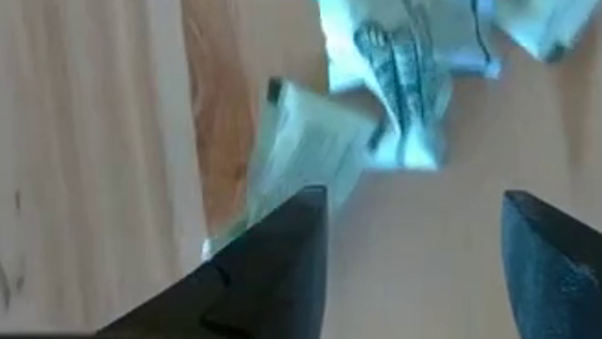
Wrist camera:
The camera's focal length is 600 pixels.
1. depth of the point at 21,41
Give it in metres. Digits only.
0.154
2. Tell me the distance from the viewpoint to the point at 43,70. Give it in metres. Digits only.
0.155
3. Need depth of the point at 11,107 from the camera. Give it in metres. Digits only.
0.156
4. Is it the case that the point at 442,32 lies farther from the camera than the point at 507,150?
No
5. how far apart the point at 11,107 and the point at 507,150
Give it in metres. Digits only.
0.130
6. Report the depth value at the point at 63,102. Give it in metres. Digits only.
0.156
